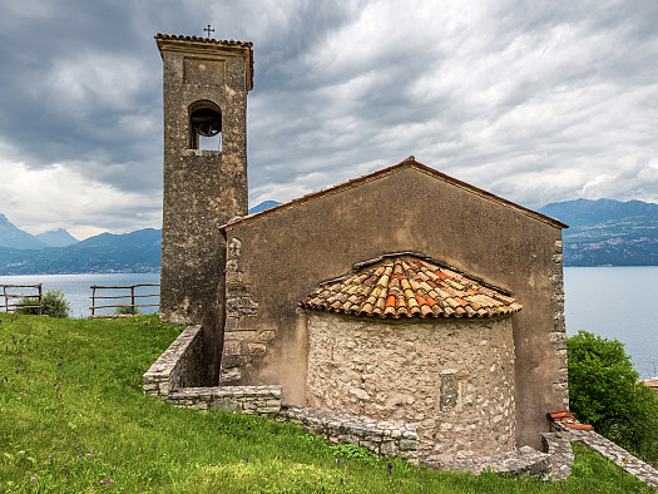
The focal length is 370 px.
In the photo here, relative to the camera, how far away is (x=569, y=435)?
815 cm

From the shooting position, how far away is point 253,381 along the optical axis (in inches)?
307

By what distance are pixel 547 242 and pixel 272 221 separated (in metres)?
6.29

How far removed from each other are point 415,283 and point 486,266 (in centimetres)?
233

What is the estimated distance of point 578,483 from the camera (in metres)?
6.28

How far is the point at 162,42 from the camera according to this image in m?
13.0

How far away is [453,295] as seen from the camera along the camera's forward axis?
23.1 ft

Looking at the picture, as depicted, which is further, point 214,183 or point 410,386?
point 214,183

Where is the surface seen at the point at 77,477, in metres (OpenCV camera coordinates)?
(-2.68, 2.45, 3.77)

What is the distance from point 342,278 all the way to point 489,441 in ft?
13.7

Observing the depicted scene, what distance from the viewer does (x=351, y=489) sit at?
4209 mm

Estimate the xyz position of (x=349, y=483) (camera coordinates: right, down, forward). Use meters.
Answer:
(0.23, 2.85, 4.40)

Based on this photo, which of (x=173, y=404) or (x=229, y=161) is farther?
(x=229, y=161)

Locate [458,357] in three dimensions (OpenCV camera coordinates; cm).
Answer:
(231, 201, 673)

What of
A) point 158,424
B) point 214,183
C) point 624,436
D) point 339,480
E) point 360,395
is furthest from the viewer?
point 624,436

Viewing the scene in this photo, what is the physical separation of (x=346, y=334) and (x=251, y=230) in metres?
3.10

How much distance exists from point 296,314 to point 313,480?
4.03m

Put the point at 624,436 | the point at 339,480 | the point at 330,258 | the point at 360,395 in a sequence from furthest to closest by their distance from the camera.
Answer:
the point at 624,436
the point at 330,258
the point at 360,395
the point at 339,480

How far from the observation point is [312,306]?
740cm

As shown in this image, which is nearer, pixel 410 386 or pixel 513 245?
pixel 410 386

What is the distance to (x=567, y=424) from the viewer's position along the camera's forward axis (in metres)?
8.36

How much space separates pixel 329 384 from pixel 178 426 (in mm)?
2856

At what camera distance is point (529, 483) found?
235 inches
